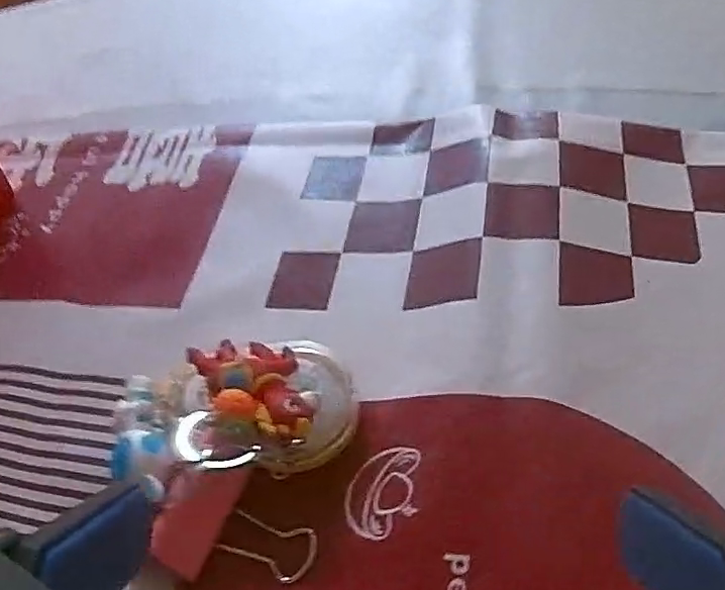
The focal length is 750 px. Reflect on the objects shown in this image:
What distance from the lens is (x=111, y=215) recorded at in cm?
37.8

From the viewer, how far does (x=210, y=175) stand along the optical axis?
0.38 metres

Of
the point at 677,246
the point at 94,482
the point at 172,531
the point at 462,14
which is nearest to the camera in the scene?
the point at 172,531

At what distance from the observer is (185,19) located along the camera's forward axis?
1.663 feet

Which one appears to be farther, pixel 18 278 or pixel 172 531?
pixel 18 278

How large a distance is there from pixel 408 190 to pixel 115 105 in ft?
0.70

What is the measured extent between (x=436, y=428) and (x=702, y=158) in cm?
19.6

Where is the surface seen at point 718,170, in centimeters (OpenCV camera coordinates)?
(17.2, -6.2, 33.4)

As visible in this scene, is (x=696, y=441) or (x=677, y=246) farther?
(x=677, y=246)

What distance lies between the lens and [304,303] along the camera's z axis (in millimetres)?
320

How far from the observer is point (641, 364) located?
0.27 m

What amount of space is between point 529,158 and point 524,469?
15.3 centimetres

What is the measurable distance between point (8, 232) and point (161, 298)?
123mm

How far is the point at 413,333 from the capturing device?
296 millimetres

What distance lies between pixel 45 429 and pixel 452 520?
0.17 metres

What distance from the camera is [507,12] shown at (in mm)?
446

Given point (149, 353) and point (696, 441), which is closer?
point (696, 441)

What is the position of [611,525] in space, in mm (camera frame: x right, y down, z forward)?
(83, 77, 233)

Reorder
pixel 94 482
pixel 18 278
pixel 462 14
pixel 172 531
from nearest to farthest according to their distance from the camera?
pixel 172 531 → pixel 94 482 → pixel 18 278 → pixel 462 14

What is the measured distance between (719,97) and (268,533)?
0.32 metres

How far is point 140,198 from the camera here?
1.253 feet

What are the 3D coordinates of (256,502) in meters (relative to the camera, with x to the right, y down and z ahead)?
(-0.038, 0.074, 0.261)

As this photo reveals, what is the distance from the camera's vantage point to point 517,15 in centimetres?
44.2
